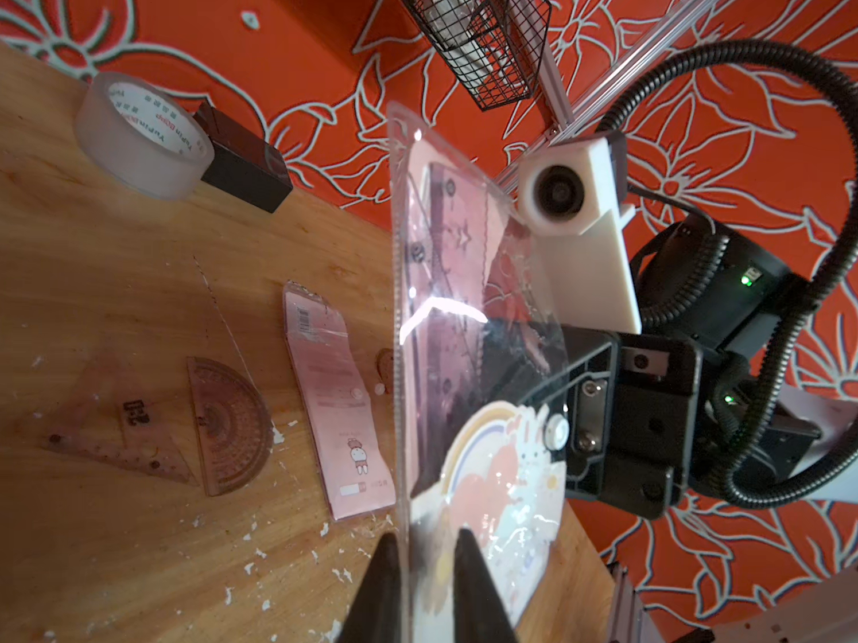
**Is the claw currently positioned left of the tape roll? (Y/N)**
N

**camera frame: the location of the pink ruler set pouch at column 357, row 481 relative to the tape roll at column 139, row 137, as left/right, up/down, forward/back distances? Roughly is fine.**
177 mm to the right, then 274 mm down, then 23 mm forward

